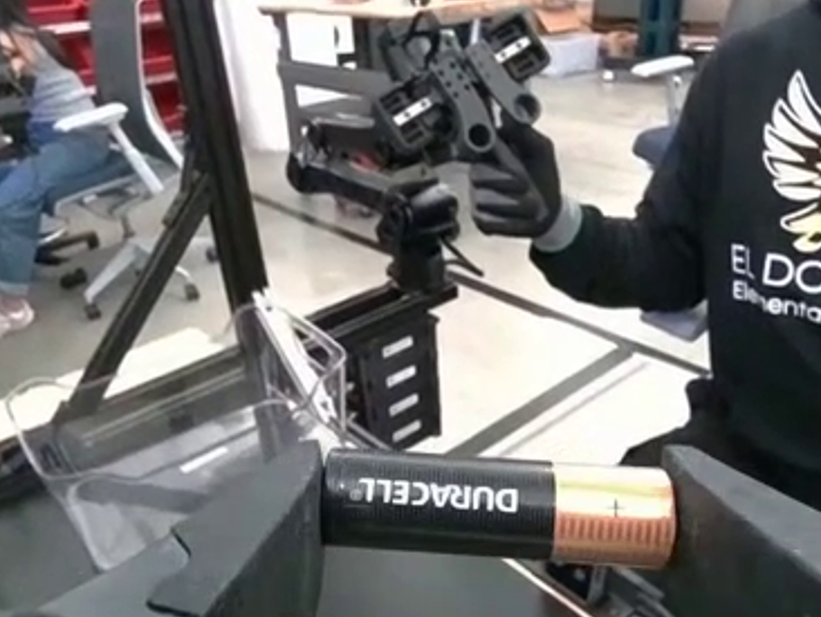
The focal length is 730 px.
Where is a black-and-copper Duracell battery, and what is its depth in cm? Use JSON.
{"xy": [501, 508], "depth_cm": 9.7}
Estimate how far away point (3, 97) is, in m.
2.576
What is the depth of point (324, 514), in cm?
9.7
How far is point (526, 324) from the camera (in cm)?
257.3
